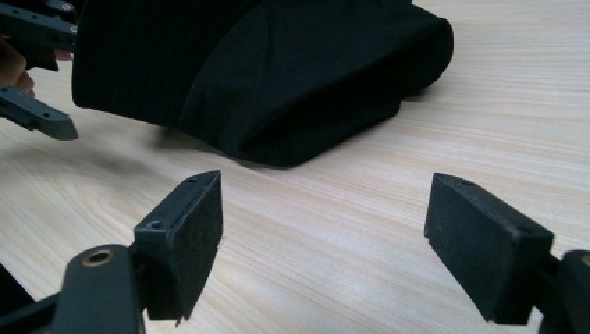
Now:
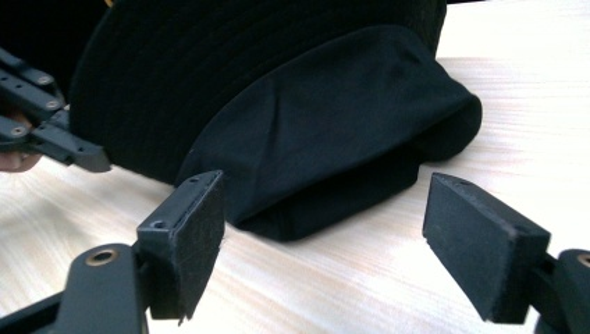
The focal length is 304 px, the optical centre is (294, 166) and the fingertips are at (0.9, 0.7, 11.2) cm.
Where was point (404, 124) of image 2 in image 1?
[385, 42]
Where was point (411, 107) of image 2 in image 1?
[390, 28]
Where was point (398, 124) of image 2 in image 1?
[380, 42]
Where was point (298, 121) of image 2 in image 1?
[291, 44]
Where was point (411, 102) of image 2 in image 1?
[390, 24]
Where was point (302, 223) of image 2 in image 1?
[300, 146]
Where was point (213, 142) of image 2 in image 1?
[214, 74]
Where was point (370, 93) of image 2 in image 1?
[354, 19]
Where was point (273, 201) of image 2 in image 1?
[273, 117]
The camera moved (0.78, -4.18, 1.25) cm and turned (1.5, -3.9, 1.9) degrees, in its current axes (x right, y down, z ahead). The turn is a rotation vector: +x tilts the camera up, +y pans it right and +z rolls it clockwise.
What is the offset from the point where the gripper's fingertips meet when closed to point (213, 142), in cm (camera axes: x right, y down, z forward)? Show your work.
In image 1: (214, 74)
Lens distortion: small
Corrected for the turn = (214, 74) rotated by (-1.5, 3.9, -1.9) degrees = (233, 86)
Disparity in y = 86 - 142 = -56 px
Pixels from centre = 86 - 166 = -80 px
Depth = (focal length * move down - pixels from centre * move ahead) / disparity = (304 * (-4.18) - (-80) * 1.25) / (-56) = (-1270.72 - (-100)) / (-56) = -1170.72 / (-56) = 20.9 cm
Right of the camera = (x - centre x) * depth / focal length = (213 - 294) * 20.9 / 304 = -5.6 cm
Down from the camera = (y - centre y) * depth / focal length = (142 - 166) * 20.9 / 304 = -1.6 cm
Offset = (right, down, depth) - fingertips = (-5.6, -1.6, 20.9) - (0.9, 0.7, 11.2) = (-6.5, -2.3, 9.7) cm
Would closing now pinch that exact spot? no
